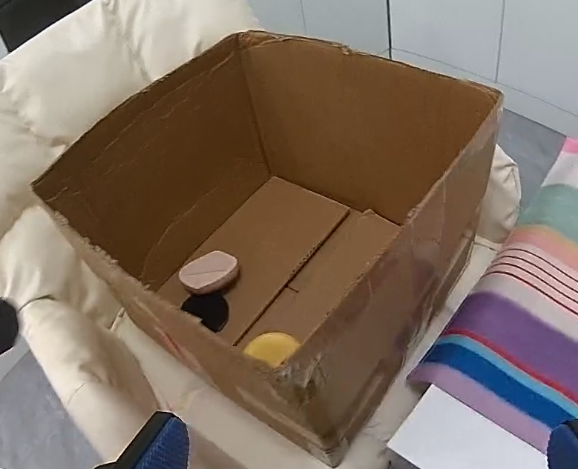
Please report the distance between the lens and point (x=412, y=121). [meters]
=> 0.400 m
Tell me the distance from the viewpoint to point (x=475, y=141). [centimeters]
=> 29.3 cm
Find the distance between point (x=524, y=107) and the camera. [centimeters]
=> 126.0 cm
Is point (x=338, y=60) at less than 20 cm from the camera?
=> No
